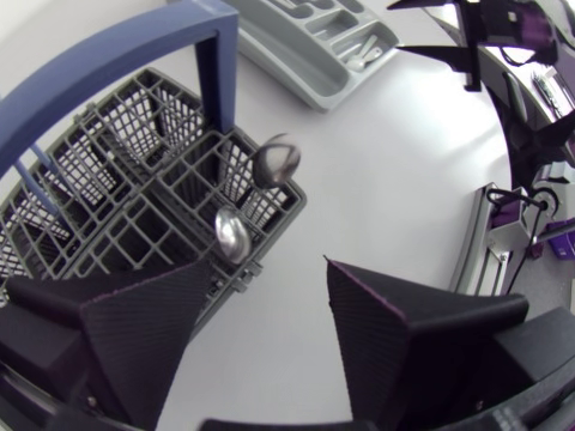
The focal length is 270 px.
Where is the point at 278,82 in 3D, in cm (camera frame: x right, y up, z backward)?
(-1.2, 17.3, -32.3)

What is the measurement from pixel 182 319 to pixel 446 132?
47.4 cm

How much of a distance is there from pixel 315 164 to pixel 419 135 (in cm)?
19.5

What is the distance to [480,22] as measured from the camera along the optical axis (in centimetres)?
17.2

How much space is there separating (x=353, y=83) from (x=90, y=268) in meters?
0.344

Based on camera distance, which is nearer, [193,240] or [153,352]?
[153,352]

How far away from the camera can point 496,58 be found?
2.228 feet

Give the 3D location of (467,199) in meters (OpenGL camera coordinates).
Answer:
(0.291, 0.021, -0.369)

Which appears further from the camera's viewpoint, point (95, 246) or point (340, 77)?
point (340, 77)

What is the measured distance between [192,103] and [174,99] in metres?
0.012

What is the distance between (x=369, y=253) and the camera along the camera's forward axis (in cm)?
29.5

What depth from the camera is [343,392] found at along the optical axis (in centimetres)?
24.7

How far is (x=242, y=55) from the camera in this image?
321mm

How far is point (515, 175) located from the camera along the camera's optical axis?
2.507 ft

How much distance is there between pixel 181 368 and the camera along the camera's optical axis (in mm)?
214

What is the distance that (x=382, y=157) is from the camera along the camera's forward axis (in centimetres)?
33.7

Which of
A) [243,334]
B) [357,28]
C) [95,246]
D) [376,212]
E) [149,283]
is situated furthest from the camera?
[357,28]

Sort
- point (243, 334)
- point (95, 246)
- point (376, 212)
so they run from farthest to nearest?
point (376, 212) → point (243, 334) → point (95, 246)

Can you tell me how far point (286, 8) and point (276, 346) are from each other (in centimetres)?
47.3

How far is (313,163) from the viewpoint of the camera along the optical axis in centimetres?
30.5

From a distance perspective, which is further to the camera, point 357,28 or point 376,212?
point 357,28

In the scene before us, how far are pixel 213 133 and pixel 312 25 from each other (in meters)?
0.304

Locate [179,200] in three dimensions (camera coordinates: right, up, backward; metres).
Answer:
(-0.058, 0.007, -0.138)
